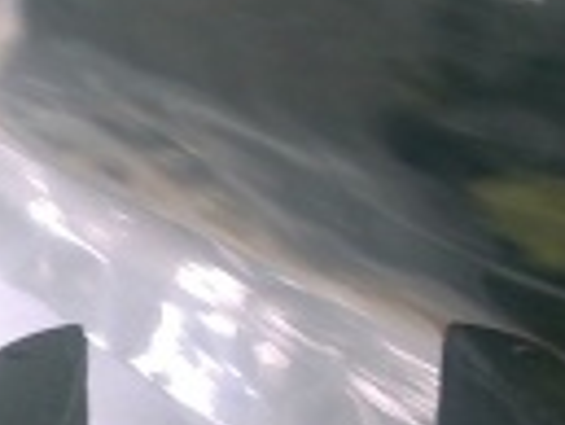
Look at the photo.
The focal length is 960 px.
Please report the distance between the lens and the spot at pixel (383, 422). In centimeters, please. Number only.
12.9
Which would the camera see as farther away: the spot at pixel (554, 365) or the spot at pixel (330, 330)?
spot at pixel (330, 330)
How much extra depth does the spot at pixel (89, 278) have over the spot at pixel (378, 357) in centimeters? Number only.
2.4
